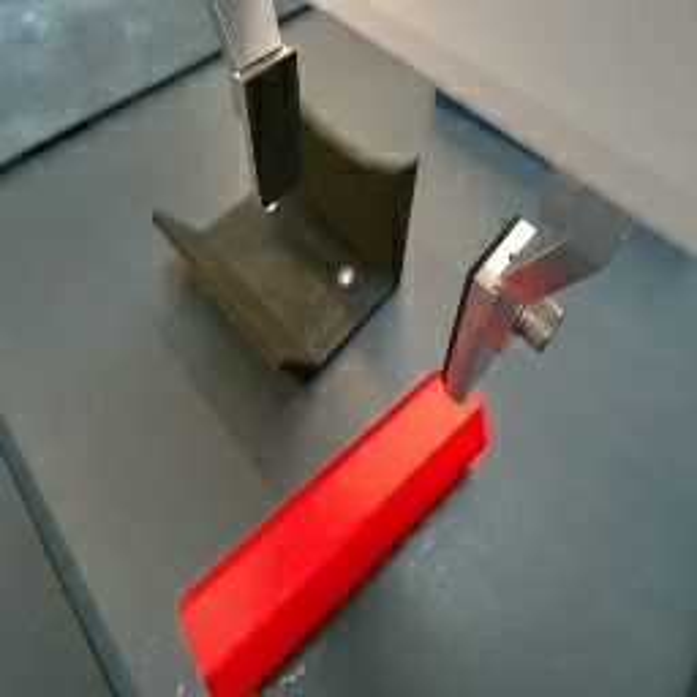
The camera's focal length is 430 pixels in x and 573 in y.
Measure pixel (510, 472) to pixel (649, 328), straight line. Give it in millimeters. ~134 millimeters
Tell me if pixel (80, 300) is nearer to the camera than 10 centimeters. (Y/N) N
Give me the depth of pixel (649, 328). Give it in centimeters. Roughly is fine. ~28 centimeters
